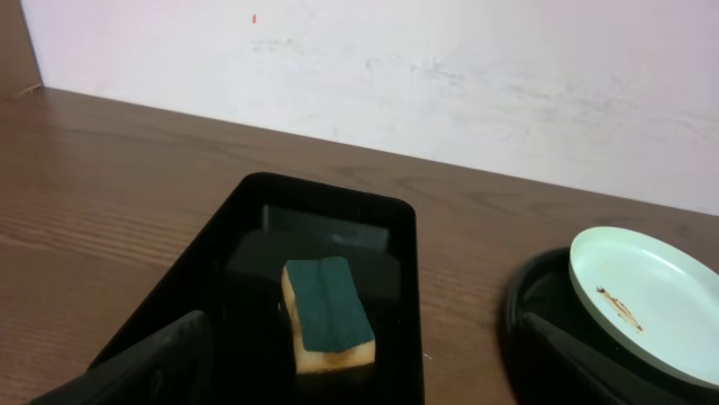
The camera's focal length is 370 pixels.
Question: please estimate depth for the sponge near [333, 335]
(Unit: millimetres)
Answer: About 257 mm from the camera.

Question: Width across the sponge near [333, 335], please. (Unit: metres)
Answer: I'd say 0.054 m.

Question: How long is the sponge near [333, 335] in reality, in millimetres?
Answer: 88 mm or so.

